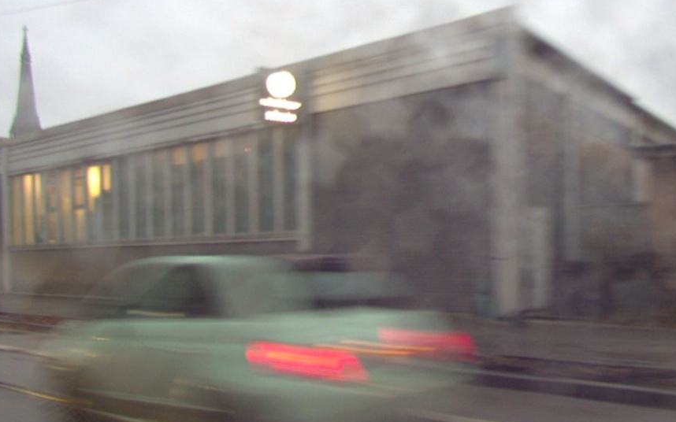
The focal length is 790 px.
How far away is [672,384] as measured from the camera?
7726 millimetres

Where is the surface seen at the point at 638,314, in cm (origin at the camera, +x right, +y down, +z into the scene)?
(591, 197, 1484)

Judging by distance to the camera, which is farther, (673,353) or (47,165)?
(47,165)

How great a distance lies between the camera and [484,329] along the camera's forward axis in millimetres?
4765

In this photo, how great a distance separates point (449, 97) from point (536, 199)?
2.72 m

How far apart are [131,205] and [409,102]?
1178 centimetres

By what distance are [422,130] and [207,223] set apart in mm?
8109

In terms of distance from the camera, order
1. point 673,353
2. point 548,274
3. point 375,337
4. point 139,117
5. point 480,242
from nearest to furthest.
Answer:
point 375,337 < point 673,353 < point 480,242 < point 548,274 < point 139,117

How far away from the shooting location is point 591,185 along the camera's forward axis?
62.6ft

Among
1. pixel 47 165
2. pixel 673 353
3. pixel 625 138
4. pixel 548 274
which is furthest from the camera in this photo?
pixel 47 165

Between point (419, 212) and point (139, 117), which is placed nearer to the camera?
point (419, 212)

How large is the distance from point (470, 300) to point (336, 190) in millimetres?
13581

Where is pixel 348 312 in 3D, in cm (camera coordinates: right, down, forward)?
(7, 56, 441)

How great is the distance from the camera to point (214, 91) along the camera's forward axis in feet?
72.2

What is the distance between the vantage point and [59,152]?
2909 centimetres

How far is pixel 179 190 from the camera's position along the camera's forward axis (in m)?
23.7

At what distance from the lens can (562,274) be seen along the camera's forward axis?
1632 centimetres

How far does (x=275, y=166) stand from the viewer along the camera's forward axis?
20150 mm

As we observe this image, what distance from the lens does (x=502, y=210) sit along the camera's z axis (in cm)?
1482

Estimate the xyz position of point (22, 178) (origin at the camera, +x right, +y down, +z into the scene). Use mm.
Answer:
(-11760, -1172, 31148)

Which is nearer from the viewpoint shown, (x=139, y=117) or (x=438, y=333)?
(x=438, y=333)

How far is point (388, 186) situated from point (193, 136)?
7.79 meters

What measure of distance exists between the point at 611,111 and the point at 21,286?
22.6 meters
